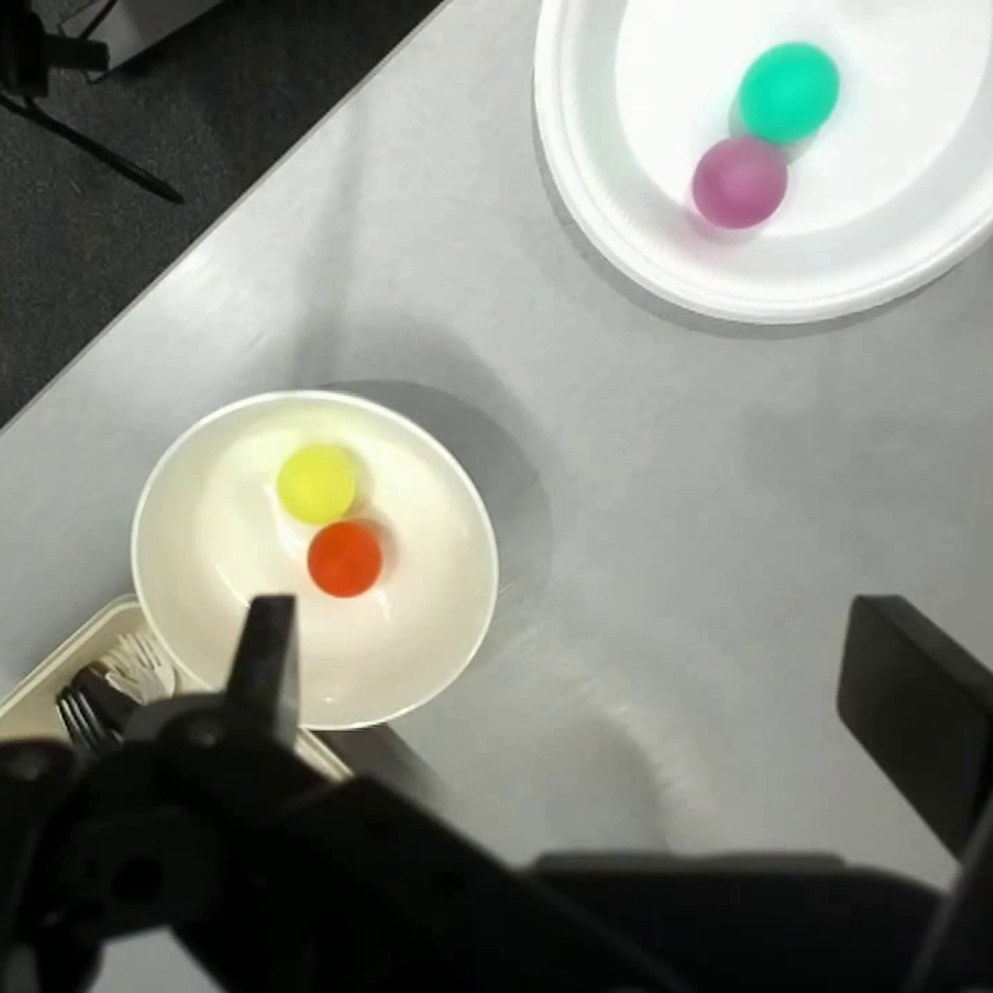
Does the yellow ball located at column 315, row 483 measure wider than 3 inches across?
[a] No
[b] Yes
a
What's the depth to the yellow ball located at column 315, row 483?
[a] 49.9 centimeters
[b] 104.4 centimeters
a
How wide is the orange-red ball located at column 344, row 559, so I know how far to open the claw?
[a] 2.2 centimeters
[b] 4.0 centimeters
b
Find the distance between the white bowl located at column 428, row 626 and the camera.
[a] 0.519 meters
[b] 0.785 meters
a
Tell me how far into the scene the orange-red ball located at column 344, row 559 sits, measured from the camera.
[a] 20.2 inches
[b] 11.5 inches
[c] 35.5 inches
a
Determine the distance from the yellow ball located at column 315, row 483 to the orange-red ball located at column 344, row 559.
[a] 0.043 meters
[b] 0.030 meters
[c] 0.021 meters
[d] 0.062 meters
a
